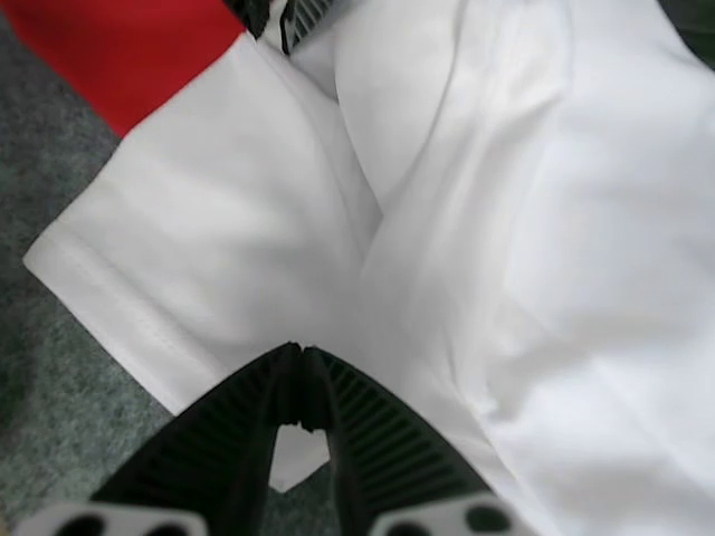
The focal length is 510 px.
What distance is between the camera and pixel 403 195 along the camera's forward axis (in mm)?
168

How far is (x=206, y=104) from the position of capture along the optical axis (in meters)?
0.183

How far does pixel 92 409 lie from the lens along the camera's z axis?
0.507ft

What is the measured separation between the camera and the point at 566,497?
0.137 metres

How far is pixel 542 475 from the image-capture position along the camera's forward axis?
5.48 inches

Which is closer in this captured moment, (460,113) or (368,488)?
(368,488)

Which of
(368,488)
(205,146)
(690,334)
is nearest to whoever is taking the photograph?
(368,488)

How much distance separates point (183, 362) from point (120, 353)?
2.0 centimetres

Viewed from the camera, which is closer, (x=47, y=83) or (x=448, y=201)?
(x=448, y=201)

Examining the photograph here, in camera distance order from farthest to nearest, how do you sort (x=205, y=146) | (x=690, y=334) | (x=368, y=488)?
(x=205, y=146) > (x=690, y=334) > (x=368, y=488)

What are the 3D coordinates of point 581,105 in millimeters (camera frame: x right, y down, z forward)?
(75, -51, 166)

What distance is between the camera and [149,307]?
6.45 inches

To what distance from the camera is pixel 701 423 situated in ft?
0.459

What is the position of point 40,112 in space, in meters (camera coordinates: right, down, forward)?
(-0.118, -0.057, 0.194)

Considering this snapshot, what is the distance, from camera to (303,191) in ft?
0.572

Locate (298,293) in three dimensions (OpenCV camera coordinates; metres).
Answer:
(-0.017, 0.010, 0.168)

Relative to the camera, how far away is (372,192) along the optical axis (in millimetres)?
176

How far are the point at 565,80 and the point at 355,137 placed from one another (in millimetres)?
71

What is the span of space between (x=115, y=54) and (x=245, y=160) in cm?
6.6

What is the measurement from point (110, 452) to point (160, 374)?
2.6 cm

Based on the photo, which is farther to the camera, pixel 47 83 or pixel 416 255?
pixel 47 83

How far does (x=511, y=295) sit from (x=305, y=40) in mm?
118

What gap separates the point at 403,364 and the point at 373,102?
0.091 m
